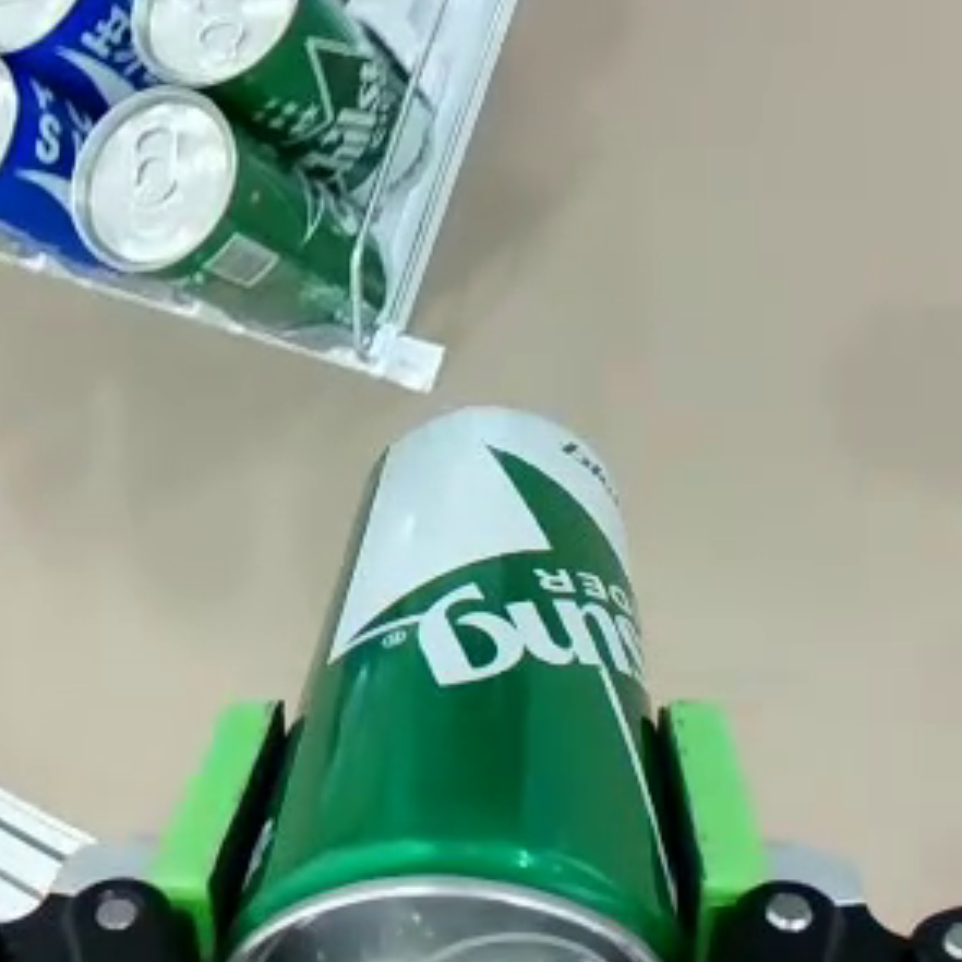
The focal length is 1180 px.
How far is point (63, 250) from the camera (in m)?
0.384
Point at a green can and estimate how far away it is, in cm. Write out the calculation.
Pixel: (181, 197)
Opposite edges: (183, 290), (280, 162)
Apparent size = √((280 - 183)² + (290 - 162)²) = 161 px
Real size ≈ 4.6 cm
Distance = focal length · real size / apparent size = 1180 · 4.6 / 161 = 33.7 cm
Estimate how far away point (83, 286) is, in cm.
47.8
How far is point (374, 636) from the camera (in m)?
0.145
